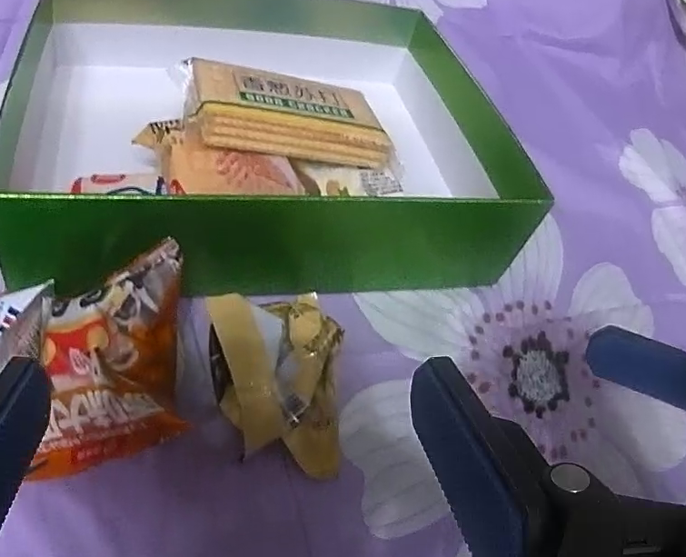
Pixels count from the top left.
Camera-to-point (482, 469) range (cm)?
Approx. 8.7 cm.
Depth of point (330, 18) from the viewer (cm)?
Approx. 36.5 cm.
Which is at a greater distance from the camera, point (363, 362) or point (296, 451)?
Point (363, 362).
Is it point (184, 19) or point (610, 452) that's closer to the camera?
Point (610, 452).
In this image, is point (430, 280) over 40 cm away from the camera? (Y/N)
N.
